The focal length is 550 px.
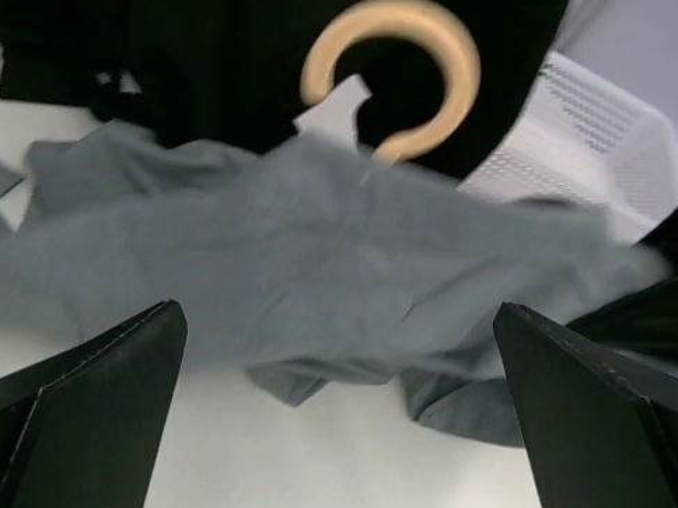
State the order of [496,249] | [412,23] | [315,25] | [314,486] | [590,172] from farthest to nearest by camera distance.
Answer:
[590,172]
[314,486]
[315,25]
[496,249]
[412,23]

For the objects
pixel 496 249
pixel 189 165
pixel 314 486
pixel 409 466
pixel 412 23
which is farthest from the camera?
pixel 409 466

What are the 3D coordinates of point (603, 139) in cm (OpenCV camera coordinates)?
(41.5, -18.1, 84.5)

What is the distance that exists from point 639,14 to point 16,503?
1.03 meters

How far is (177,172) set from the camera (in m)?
0.42

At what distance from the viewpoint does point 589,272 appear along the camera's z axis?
0.26 meters

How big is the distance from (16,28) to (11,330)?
0.33m

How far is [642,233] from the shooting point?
2.256 ft

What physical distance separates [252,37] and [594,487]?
381mm

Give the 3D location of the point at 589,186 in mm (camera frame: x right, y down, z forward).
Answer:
(369, -99, 795)

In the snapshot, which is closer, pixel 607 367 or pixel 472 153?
pixel 607 367

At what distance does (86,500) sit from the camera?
3.70 inches

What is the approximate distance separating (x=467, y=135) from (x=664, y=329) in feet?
0.80

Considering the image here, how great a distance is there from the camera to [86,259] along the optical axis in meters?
0.37

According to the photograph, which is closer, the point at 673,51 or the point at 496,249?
the point at 496,249

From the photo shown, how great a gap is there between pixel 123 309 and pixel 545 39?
1.127ft

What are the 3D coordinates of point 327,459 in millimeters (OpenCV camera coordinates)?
(-10, 173, 461)

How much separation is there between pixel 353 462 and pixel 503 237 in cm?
29.1

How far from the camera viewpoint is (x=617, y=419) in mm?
84

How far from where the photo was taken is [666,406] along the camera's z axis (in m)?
0.08

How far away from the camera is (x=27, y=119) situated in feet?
1.71

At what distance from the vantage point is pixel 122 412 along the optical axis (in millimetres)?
108
